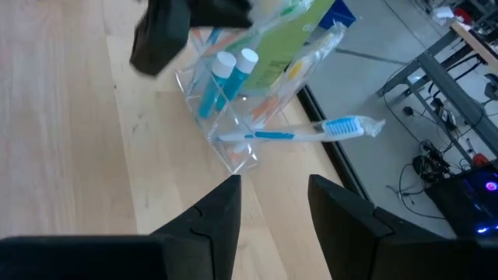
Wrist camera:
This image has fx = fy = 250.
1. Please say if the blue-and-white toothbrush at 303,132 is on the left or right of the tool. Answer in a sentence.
Measured against the claw, the blue-and-white toothbrush at 303,132 lies right.
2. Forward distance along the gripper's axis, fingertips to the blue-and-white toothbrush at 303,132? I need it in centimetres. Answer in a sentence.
Along the tool axis, the blue-and-white toothbrush at 303,132 sits beyond the tool tip by 12 cm.
